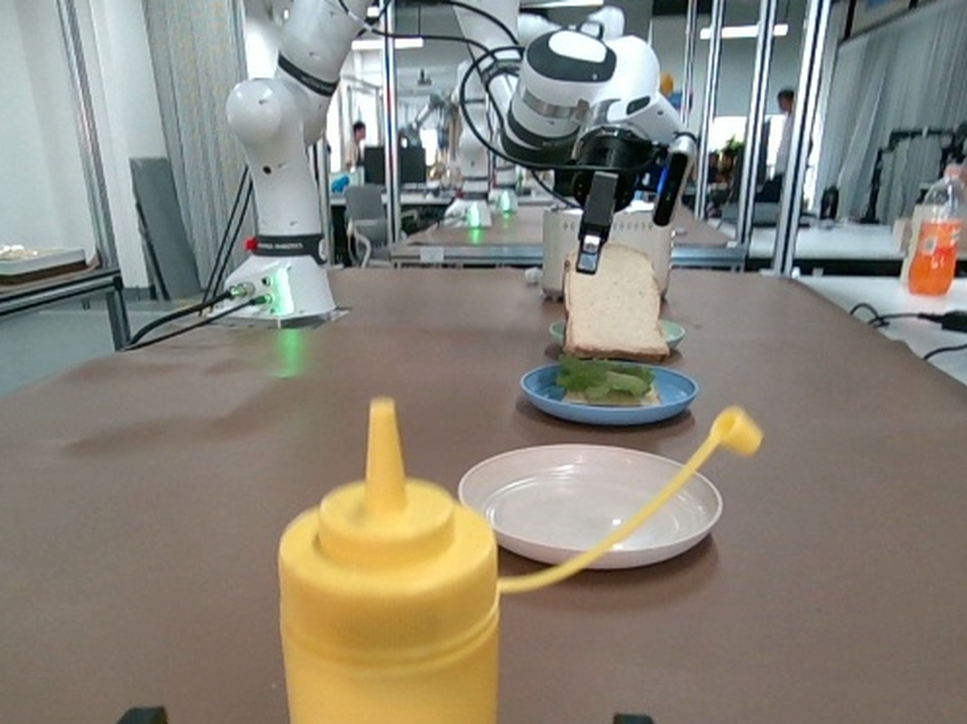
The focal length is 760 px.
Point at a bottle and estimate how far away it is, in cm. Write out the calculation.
Pixel: (392, 705)
Edge pixels: (285, 658), (497, 658)
Size in the image = 497 - 285 = 212 px
True size: about 5.7 cm
Distance from the camera = focal length * true size / size in the image = 760 * 5.7 / 212 = 20.4 cm
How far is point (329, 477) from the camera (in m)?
0.67
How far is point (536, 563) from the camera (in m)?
0.52
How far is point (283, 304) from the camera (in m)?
1.30
